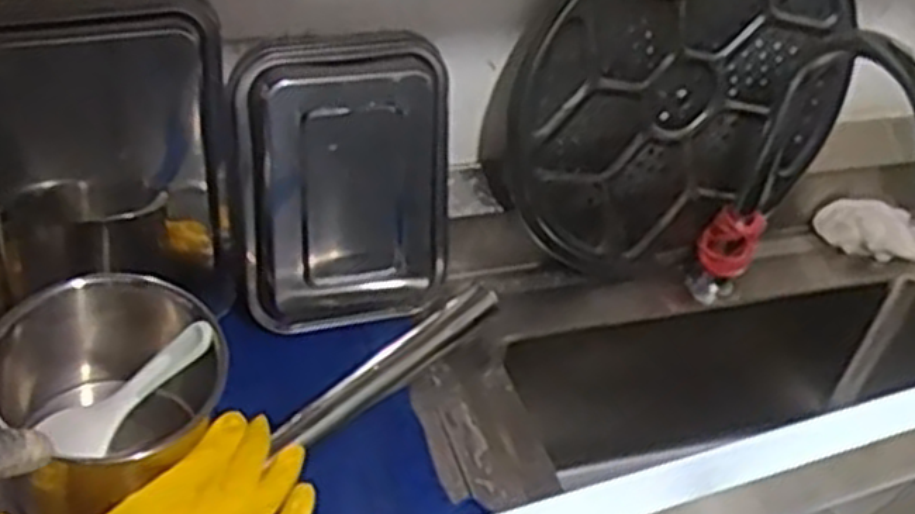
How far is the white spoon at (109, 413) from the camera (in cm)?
77.8
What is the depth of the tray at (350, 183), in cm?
90.6
